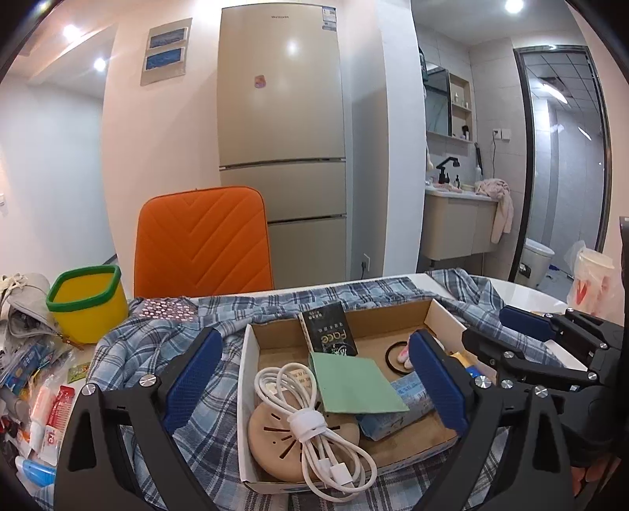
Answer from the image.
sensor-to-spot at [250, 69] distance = 70.9cm
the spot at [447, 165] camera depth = 153.8cm
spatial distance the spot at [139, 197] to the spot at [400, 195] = 154.0cm
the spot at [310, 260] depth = 106.9cm
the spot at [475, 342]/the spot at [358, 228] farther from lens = The spot at [358, 228]
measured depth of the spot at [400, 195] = 114.2cm
